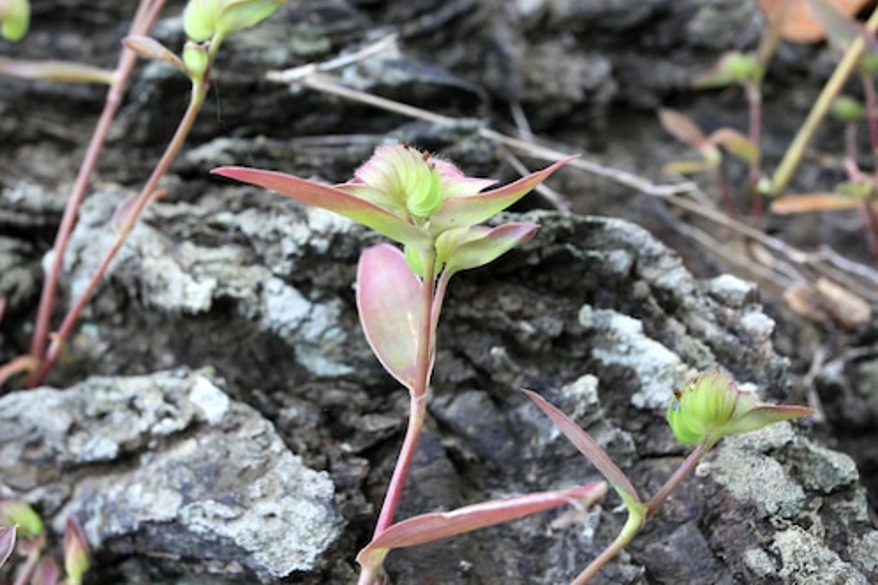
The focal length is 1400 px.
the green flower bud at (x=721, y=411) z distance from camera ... 14.2 centimeters
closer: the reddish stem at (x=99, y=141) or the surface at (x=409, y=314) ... The surface at (x=409, y=314)
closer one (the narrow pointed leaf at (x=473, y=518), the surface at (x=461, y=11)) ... The narrow pointed leaf at (x=473, y=518)
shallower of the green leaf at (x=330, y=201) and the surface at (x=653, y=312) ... The green leaf at (x=330, y=201)
